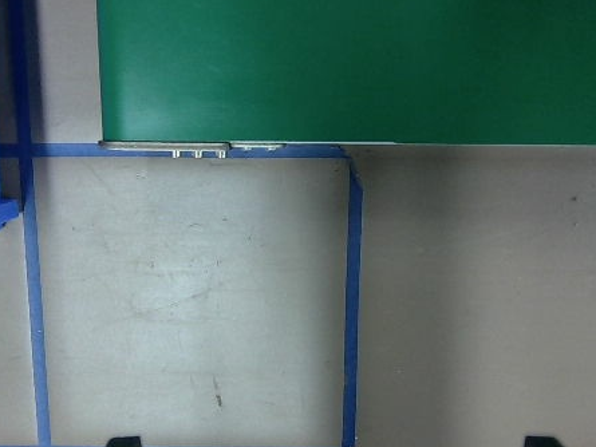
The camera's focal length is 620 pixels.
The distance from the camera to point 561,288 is 477 millimetres.
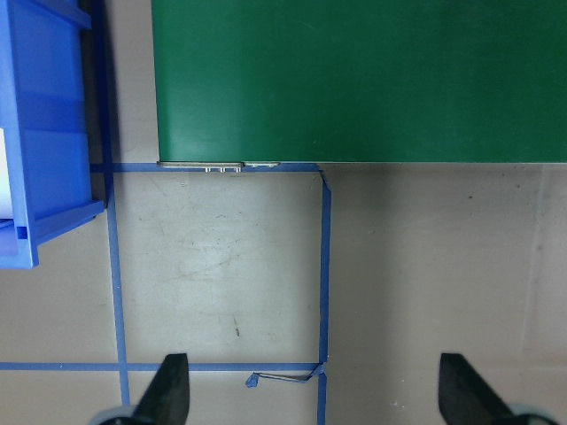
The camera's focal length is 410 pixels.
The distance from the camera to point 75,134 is 427 millimetres.
